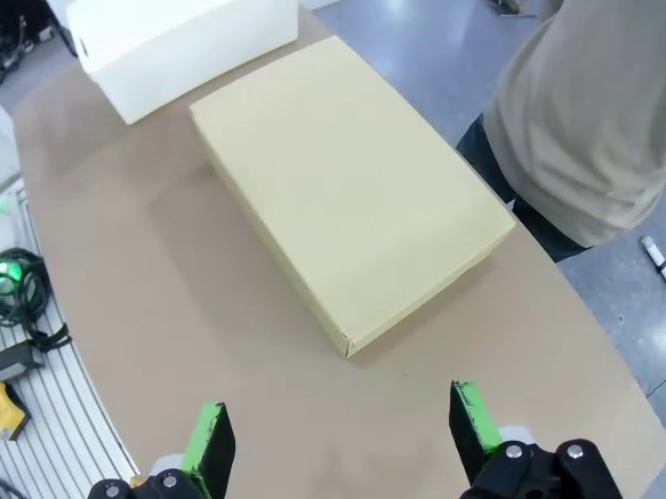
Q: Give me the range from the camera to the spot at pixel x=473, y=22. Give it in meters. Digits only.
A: 2.14
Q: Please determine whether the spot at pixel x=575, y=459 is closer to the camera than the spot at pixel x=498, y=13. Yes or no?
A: yes
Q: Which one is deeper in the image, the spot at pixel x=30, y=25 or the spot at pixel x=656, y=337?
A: spot at pixel x=30, y=25
